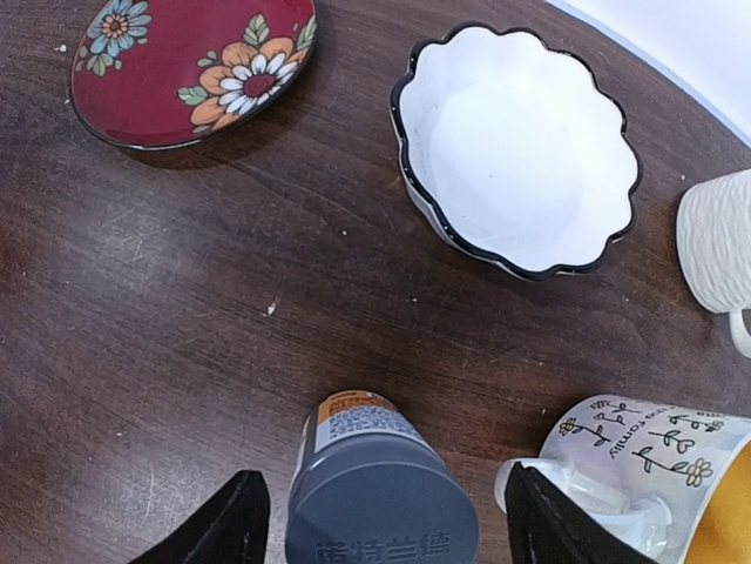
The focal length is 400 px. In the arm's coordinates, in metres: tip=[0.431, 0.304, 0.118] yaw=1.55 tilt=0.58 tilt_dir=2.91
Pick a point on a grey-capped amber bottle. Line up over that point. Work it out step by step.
Grey-capped amber bottle: pixel (376, 499)
Spot straight below the gripper: (387, 491)
Error right in the picture ~ -0.004 m
Error up in the picture ~ 0.000 m
Picture right, in the arm's axes = (cos(yaw), sin(yaw)) = (cos(1.55), sin(1.55)) = (0.021, 1.000)
Picture up, in the arm's axes = (-sin(yaw), cos(yaw)) = (-1.000, 0.021)
Move = error right * picture right + error up * picture up = -0.004 * (0.021, 1.000) + 0.000 * (-1.000, 0.021) = (0.000, -0.004) m
Target = tip + move = (0.431, 0.304) + (0.000, -0.004) = (0.431, 0.300) m
Length of the move = sqrt(0.000**2 + (-0.004)**2) = 0.004 m
Lined up already (within 0.02 m)? 0.004 < 0.02, so yes
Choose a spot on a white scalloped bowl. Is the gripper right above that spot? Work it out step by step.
White scalloped bowl: pixel (516, 146)
Spot straight below the gripper: (387, 491)
Error right in the picture ~ 0.089 m
Error up in the picture ~ 0.144 m
Picture right, in the arm's axes = (cos(yaw), sin(yaw)) = (cos(1.55), sin(1.55)) = (0.021, 1.000)
Picture up, in the arm's axes = (-sin(yaw), cos(yaw)) = (-1.000, 0.021)
Move = error right * picture right + error up * picture up = 0.089 * (0.021, 1.000) + 0.144 * (-1.000, 0.021) = (-0.142, 0.092) m
Target = tip + move = (0.431, 0.304) + (-0.142, 0.092) = (0.289, 0.396) m
Length of the move = sqrt((-0.142)**2 + 0.092**2) = 0.169 m
Lined up (within 0.02 m)? 0.169 >= 0.02, so no
